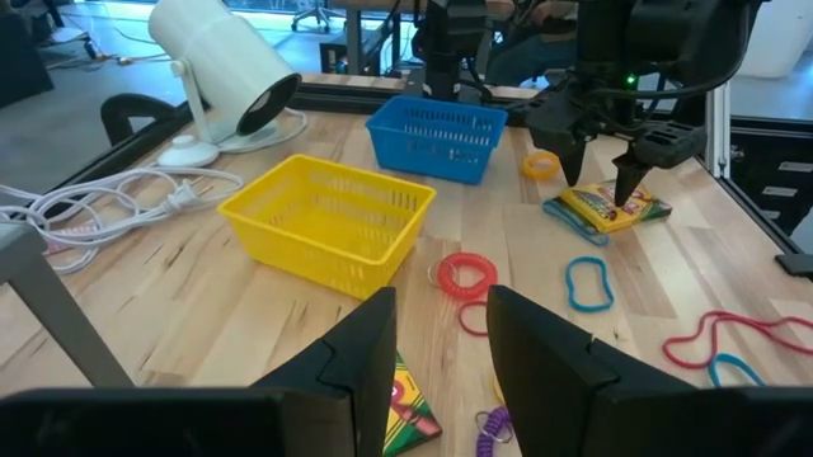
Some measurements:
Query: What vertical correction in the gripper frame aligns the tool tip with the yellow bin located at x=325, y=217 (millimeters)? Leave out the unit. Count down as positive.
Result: 73
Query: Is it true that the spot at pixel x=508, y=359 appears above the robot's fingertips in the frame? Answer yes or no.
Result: No.
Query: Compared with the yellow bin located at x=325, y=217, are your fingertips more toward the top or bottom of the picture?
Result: Bottom.
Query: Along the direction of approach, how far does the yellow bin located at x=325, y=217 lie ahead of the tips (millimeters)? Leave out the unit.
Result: 301
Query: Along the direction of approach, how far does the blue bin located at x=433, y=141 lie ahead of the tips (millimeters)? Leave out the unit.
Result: 369
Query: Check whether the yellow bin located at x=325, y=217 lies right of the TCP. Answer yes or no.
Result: No.
